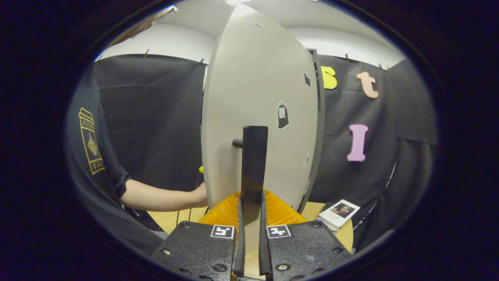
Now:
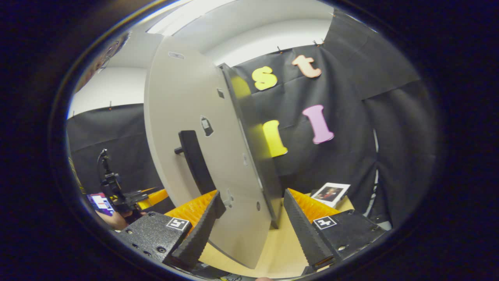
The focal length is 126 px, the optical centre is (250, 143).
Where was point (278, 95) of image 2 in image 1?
[333, 100]
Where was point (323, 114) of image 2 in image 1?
[365, 135]
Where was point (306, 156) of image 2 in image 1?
[334, 167]
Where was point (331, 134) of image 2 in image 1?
[363, 157]
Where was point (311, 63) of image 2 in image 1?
[372, 83]
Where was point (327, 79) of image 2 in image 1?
[380, 105]
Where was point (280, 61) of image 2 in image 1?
[345, 68]
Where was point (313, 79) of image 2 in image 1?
[369, 99]
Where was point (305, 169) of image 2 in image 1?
[326, 179]
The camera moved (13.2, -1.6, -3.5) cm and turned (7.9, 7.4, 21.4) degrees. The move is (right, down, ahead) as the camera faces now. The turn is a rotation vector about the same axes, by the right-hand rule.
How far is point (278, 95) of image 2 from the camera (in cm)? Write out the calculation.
Match in image 1: (333, 100)
Lens distortion: too large to triangulate
Depth by eye ≈ 79.4 cm
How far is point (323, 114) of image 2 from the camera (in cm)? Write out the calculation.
Match in image 1: (365, 135)
Lens distortion: too large to triangulate
Depth by eye ≈ 69.1 cm
